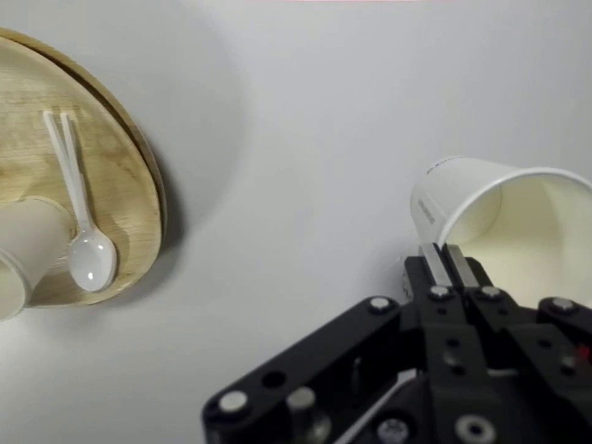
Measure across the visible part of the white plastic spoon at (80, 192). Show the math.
Actual size ≈ 16.6 cm
Endpoints: (68, 116), (97, 291)
Size in the image = √((97 - 68)² + (291 - 116)²) = 177 px
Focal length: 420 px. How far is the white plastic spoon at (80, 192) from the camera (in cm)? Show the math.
Depth = focal length · actual size / size in the image = 420 · 16.6 / 177 = 39.4 cm
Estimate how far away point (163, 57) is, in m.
0.371
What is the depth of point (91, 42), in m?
0.361
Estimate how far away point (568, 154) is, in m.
0.445
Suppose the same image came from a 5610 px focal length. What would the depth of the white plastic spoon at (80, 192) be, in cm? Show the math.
Depth = focal length · actual size / size in the image = 5610 · 16.6 / 177 = 526.1 cm
